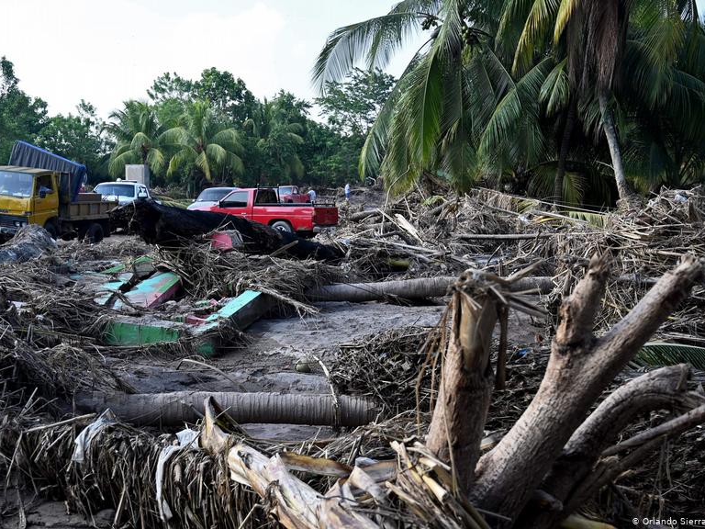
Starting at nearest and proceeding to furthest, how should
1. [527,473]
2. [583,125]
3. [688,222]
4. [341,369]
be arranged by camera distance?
1. [527,473]
2. [341,369]
3. [688,222]
4. [583,125]

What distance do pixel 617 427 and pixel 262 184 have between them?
49.2 metres

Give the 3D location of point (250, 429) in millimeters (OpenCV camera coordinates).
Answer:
(-846, 1358, 5151)

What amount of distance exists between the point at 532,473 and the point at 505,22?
1627 cm

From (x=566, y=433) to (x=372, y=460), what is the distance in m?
0.77

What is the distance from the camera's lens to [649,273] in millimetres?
8141

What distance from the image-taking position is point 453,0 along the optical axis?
15475 mm

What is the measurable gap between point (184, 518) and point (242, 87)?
51.9 meters

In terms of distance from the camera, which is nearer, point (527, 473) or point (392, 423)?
point (527, 473)

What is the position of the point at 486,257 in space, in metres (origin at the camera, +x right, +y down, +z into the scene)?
(2.60, -0.14, 12.46)

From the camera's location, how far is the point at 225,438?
3149 millimetres

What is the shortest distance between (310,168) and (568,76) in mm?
37458

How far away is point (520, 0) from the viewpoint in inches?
630

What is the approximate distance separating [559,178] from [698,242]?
11.2 metres

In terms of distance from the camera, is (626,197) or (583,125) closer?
(626,197)

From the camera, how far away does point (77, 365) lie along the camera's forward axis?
5376mm

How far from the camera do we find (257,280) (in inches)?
358

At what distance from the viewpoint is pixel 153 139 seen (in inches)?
1724

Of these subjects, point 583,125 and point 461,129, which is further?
point 583,125

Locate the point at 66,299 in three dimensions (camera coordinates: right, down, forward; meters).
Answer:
(-3.46, 0.43, 7.45)

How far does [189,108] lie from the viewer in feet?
149

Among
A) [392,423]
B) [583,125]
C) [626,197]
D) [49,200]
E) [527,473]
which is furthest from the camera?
[583,125]

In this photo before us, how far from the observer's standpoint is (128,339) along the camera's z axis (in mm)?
7361
